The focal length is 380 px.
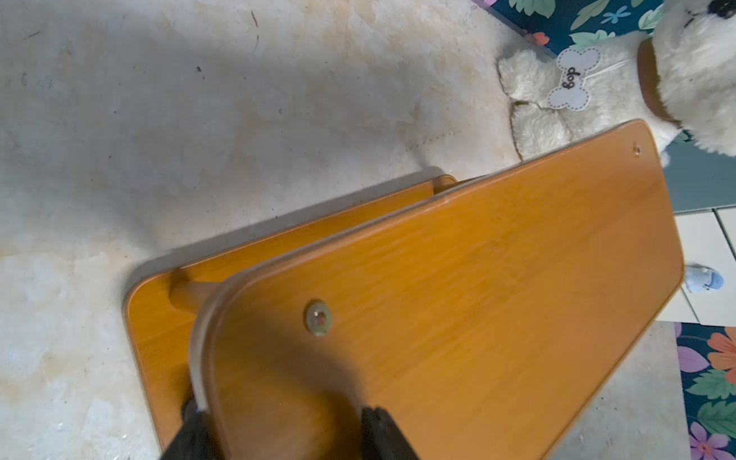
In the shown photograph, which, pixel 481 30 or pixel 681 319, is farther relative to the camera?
pixel 681 319

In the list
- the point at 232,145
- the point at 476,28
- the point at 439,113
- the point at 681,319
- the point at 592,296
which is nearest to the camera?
the point at 592,296

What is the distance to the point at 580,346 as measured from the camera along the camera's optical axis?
0.585 ft

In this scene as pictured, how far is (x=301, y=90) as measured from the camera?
0.895 ft

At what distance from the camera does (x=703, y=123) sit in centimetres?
36.4

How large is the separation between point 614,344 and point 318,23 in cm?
26.7

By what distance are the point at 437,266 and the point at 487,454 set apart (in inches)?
2.27

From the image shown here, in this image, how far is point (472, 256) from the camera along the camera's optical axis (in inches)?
5.38

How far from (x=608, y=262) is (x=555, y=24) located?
0.46 metres

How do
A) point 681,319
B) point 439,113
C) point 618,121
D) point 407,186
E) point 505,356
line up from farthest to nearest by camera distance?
point 681,319, point 618,121, point 439,113, point 407,186, point 505,356

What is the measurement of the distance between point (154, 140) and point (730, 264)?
2.024ft

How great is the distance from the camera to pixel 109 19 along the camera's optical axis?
0.19 metres

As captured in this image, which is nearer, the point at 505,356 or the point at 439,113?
the point at 505,356

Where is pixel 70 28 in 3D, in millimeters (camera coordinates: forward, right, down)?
(175, -163, -104)

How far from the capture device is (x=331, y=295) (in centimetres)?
9.6

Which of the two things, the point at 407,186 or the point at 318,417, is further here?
the point at 407,186

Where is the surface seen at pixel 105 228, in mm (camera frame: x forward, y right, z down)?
(178, -140, -1)

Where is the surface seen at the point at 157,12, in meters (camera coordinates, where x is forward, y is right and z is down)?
(0.207, -0.130, -0.126)

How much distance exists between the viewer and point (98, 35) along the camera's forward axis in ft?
0.60

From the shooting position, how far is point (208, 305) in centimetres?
8.0

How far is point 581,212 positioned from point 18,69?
0.28 m

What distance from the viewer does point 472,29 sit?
0.43 metres

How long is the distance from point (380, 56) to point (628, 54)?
0.754 feet
